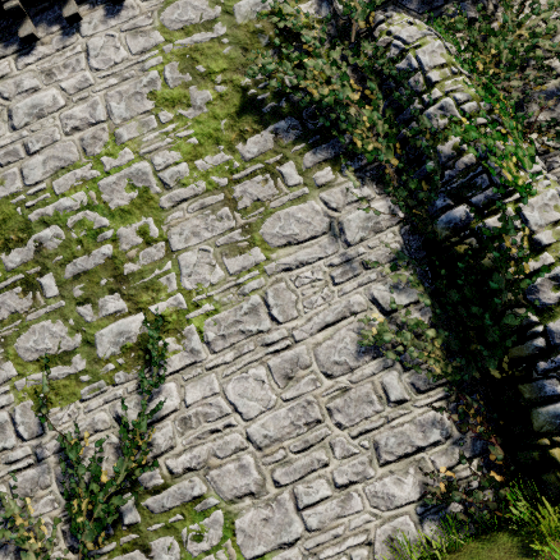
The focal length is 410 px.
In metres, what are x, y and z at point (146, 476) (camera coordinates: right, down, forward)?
(-2.31, 3.37, 7.25)

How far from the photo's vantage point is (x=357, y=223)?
7479 millimetres

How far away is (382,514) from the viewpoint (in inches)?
273

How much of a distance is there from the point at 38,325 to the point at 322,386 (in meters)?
5.34

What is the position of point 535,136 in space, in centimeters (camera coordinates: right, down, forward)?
(472, -267, 743)

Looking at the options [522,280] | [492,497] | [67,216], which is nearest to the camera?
[522,280]

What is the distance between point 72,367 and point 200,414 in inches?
99.0

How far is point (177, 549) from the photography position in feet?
23.3

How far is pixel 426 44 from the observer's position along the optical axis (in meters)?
7.19

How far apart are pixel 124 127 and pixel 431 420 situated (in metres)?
7.87

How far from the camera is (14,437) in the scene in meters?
7.47

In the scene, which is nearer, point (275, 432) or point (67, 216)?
point (275, 432)

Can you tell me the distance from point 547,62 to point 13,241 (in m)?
10.8

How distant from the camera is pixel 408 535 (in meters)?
6.65

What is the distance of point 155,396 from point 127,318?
4.91ft

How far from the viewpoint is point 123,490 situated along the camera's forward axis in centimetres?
726

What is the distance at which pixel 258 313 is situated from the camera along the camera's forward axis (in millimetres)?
7424

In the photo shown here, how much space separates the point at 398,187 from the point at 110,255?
5.54 metres

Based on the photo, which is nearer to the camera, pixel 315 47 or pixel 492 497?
pixel 492 497

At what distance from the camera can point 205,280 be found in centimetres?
755

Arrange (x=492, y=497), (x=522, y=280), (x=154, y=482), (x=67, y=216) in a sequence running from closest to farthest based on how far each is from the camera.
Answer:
(x=522, y=280), (x=492, y=497), (x=154, y=482), (x=67, y=216)

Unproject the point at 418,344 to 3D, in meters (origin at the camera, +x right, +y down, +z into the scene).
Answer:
(2.38, 1.09, 7.09)
